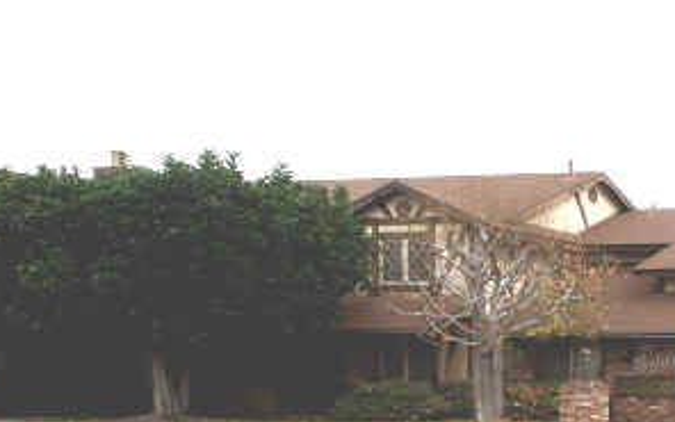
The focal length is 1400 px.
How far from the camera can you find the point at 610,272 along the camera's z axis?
33.3 m

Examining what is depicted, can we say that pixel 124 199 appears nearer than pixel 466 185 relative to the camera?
Yes

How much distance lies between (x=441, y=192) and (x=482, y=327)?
767cm

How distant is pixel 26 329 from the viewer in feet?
109

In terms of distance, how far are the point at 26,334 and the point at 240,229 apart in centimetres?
685

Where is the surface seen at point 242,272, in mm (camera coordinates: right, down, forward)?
(-2073, 1353, 30886)

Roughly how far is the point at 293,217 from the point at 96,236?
14.3 ft

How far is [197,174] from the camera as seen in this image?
102ft

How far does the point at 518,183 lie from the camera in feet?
124

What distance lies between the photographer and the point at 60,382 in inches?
1437

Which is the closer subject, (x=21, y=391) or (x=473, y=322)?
(x=473, y=322)

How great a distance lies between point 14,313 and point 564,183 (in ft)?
48.0

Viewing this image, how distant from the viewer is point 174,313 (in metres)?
31.3

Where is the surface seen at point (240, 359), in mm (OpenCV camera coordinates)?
(-2518, 3860, 36593)

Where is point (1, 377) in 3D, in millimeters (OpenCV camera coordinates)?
(-8557, 4244, 36071)

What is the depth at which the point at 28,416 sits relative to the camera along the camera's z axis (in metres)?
34.9

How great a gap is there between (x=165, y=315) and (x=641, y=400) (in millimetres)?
11112

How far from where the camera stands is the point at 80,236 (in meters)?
31.6

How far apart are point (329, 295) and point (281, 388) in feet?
15.7

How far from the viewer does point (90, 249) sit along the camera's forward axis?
31576 mm
